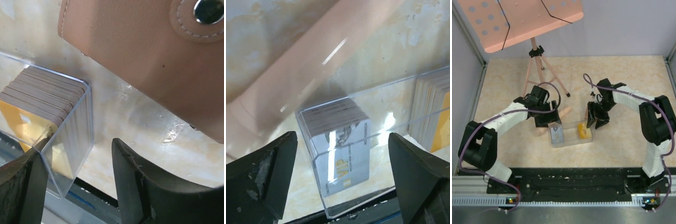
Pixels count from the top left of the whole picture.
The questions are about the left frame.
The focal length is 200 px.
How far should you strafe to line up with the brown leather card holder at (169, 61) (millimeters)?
right 39mm
